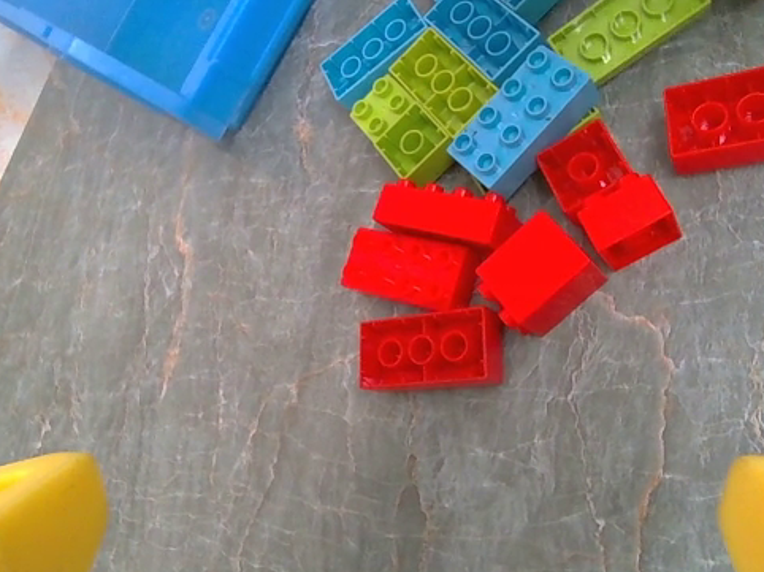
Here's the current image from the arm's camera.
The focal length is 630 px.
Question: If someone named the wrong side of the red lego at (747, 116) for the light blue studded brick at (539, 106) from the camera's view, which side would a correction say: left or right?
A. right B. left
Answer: B

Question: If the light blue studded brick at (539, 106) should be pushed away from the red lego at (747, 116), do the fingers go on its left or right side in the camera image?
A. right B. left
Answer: A

